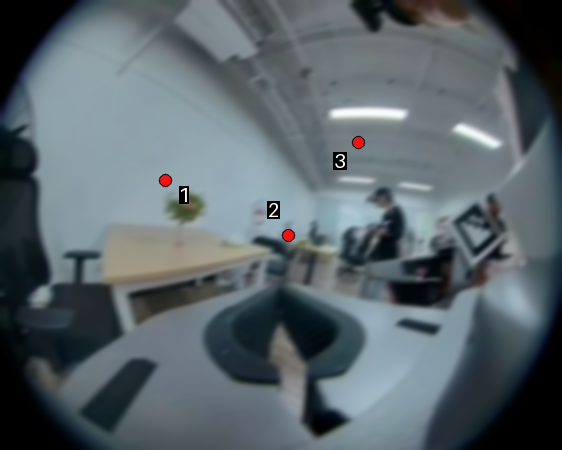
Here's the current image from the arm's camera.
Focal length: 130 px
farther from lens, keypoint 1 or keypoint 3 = keypoint 3
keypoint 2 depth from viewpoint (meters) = 3.36
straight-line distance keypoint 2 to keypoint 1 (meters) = 2.79
